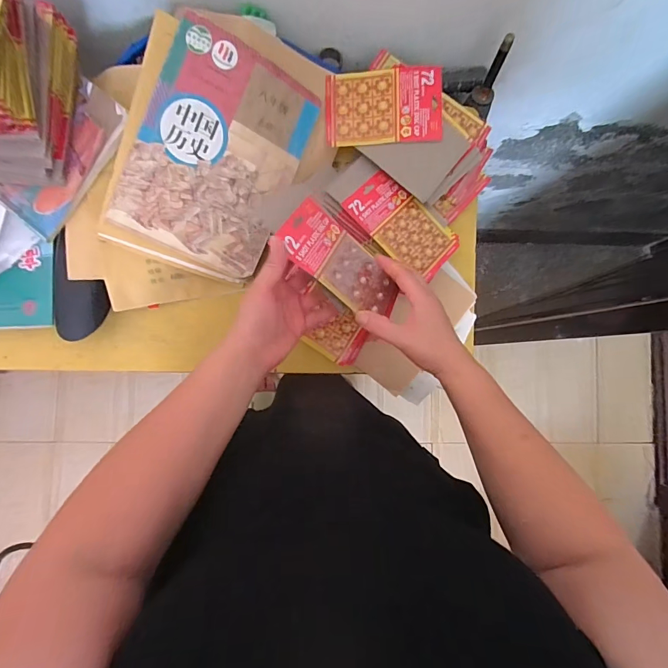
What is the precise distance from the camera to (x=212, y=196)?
49.4cm

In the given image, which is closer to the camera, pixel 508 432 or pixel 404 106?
pixel 508 432

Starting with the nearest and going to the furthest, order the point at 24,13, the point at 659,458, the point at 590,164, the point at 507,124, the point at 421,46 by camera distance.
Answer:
the point at 24,13 → the point at 421,46 → the point at 507,124 → the point at 590,164 → the point at 659,458

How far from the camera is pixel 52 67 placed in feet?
1.455

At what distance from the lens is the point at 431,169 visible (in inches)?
20.75

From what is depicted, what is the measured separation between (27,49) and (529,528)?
668 millimetres

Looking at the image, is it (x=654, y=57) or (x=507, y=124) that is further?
(x=507, y=124)

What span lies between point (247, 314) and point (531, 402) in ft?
4.231

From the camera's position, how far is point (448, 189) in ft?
1.829

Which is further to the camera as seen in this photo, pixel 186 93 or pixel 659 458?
pixel 659 458

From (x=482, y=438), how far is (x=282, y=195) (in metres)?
0.380

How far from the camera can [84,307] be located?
506 mm

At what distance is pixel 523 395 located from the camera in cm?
137.4

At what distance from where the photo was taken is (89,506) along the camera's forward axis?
264mm

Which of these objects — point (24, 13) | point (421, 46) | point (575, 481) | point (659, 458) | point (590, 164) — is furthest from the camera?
point (659, 458)

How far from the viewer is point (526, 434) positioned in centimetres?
35.4

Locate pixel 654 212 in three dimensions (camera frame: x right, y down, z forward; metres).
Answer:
(0.933, -0.355, 1.151)

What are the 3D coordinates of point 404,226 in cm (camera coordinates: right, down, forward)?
(9.6, -14.6, 53.6)

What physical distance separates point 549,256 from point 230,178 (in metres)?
1.277

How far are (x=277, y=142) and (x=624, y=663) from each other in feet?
1.834

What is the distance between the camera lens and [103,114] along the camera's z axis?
467 millimetres

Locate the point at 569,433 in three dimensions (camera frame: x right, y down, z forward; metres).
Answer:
(0.843, 0.357, 1.416)

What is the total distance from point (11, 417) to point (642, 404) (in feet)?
6.946
